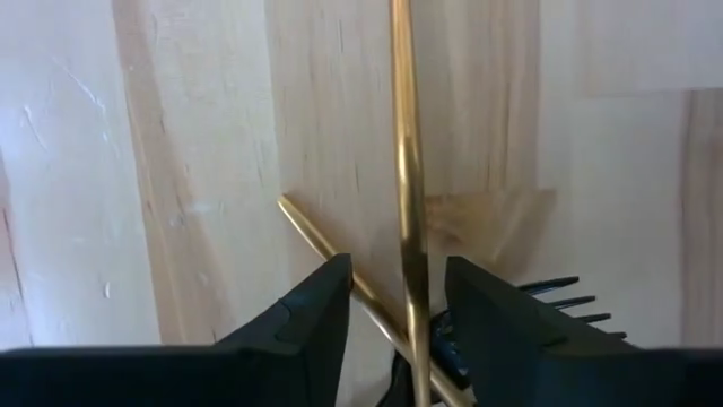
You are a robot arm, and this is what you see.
The end effector points straight at the thin rod at (x=385, y=318) after shifting 4 mm left and 13 mm down.
